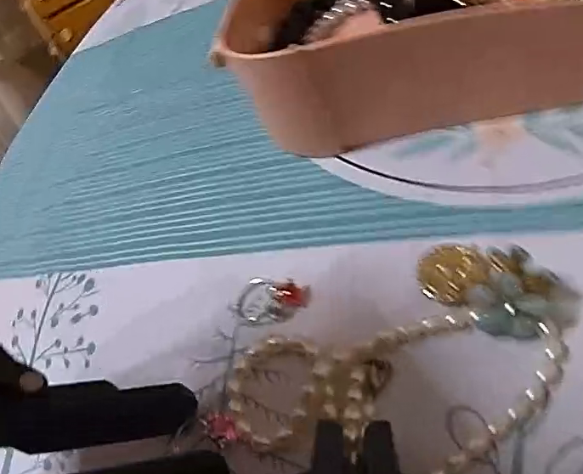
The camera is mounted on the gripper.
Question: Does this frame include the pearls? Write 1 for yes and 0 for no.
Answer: 1

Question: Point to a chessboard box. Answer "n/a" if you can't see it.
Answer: n/a

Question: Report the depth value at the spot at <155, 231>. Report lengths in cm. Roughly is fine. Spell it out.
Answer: Twenty-one centimetres.

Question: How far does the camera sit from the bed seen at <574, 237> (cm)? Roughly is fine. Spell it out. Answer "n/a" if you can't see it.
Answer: n/a

